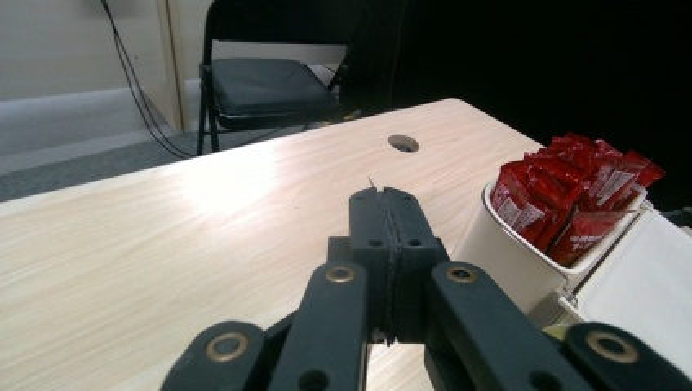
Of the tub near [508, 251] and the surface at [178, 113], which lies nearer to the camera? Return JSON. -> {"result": "tub near [508, 251]"}
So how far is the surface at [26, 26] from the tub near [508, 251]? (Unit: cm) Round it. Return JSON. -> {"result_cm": 142}
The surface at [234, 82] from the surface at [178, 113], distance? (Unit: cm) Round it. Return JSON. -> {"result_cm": 52}
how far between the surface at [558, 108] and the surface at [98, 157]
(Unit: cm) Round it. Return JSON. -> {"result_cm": 163}
